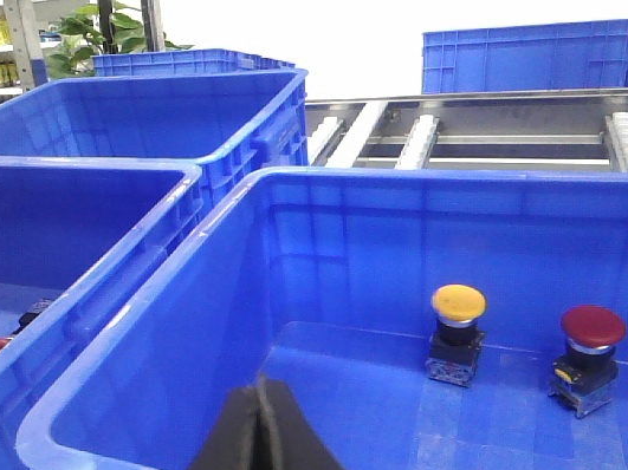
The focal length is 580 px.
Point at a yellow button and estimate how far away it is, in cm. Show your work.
Location: (457, 301)
Opposite edges: (432, 302), (485, 302)
Size in the image = 485 - 432 = 53 px
Actual size ≈ 3.6 cm
Distance from the camera = focal length × actual size / size in the image = 580 × 3.6 / 53 = 39.4 cm
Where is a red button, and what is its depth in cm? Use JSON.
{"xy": [594, 325], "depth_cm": 37.9}
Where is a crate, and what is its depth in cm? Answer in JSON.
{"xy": [583, 53], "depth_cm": 97.2}
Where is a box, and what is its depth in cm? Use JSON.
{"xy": [164, 109], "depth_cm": 82.6}
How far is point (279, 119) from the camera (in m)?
0.63
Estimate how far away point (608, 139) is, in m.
0.80
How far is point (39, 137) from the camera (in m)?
0.86
